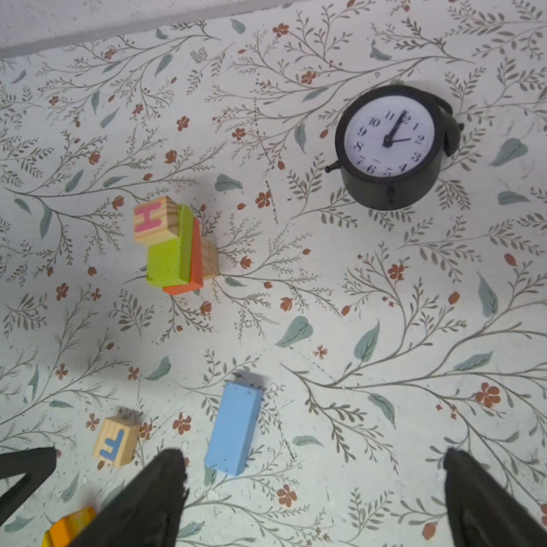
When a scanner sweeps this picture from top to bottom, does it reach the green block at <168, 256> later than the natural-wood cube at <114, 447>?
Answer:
No.
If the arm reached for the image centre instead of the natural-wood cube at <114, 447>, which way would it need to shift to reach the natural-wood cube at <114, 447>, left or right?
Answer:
Left.
